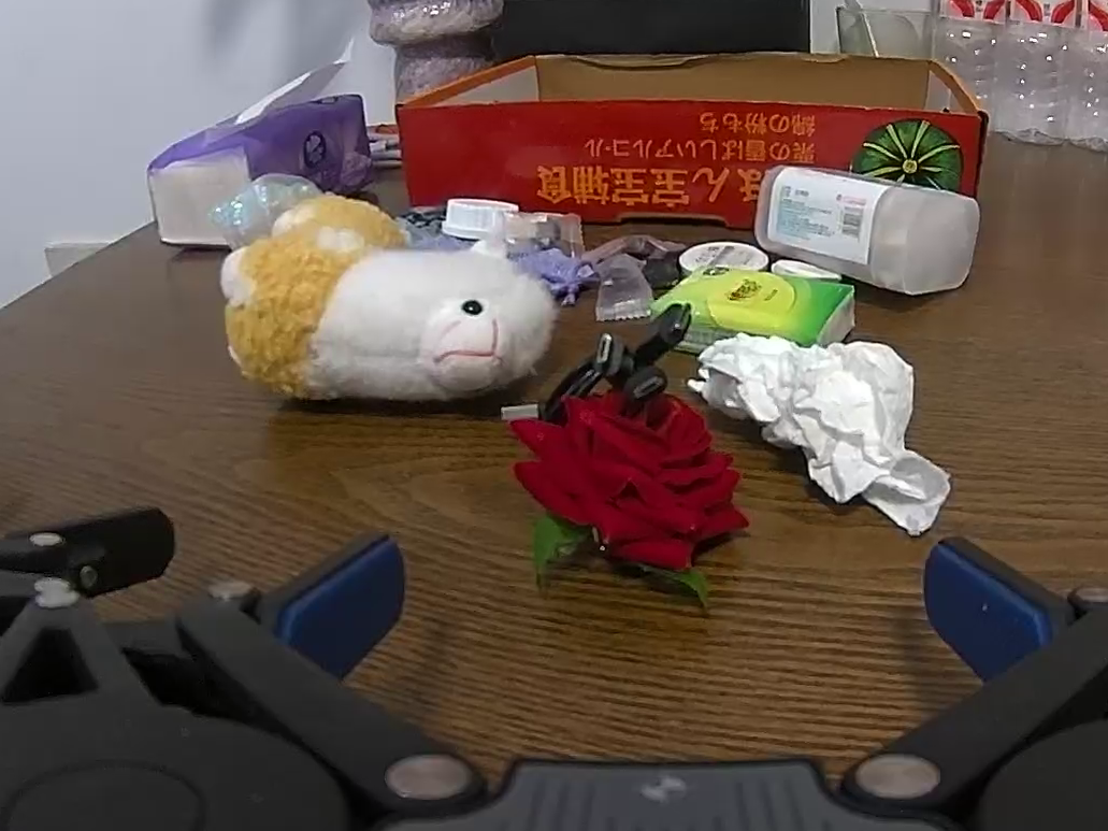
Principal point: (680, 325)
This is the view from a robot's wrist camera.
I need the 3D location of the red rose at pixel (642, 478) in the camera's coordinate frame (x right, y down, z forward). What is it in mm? (-6, 29, 181)
